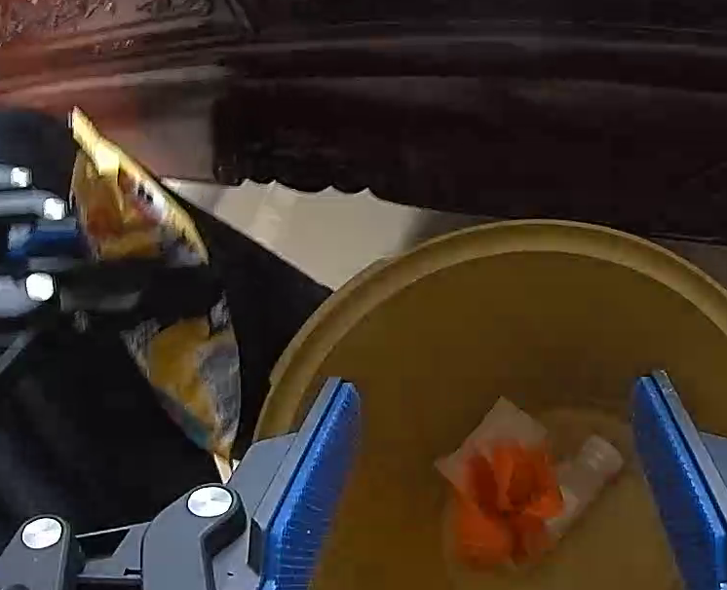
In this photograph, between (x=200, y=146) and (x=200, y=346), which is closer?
(x=200, y=346)

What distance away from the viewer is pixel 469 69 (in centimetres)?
27.3

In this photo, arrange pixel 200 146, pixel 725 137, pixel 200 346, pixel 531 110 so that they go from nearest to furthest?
pixel 200 346, pixel 725 137, pixel 531 110, pixel 200 146

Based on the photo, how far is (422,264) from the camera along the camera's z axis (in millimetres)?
343

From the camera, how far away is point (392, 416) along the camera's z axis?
41.9 cm

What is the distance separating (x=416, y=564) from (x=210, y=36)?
41.0 centimetres

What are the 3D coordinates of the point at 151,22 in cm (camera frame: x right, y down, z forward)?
(-15.1, -17.5, 35.6)

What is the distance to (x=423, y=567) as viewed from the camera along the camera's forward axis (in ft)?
1.48

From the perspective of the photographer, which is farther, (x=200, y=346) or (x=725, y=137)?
(x=725, y=137)

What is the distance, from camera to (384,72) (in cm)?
29.9

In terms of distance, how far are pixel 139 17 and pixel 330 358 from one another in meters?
0.26

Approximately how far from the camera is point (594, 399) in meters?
0.47

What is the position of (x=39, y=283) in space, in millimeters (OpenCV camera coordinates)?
(-79, -1, 129)

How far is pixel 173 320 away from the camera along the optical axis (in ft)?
0.51

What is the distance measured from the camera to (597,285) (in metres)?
0.33

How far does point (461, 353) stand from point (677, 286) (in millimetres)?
171

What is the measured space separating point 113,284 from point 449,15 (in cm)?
20.0

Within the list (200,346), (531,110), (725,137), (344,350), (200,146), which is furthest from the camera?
(200,146)

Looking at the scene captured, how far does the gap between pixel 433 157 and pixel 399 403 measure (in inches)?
6.93

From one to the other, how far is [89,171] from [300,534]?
103 millimetres

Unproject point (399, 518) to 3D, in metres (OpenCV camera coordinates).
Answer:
(0.022, 0.176, 0.450)

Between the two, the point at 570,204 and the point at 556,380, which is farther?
the point at 556,380

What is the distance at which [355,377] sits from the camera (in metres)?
0.37
